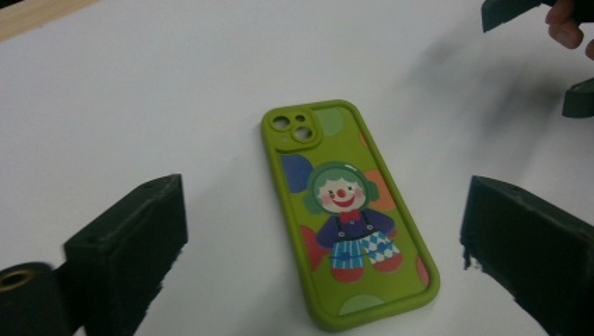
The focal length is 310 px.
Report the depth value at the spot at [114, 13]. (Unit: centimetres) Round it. Depth: 30 centimetres.
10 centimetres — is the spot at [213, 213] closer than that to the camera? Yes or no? no
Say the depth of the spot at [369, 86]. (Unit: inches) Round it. 10 inches.
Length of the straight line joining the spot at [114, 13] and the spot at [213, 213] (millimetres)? Best guess: 246 millimetres.
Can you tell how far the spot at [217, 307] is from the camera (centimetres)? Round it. The spot at [217, 307] sits about 16 centimetres away.
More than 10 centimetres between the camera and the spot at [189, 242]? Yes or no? yes
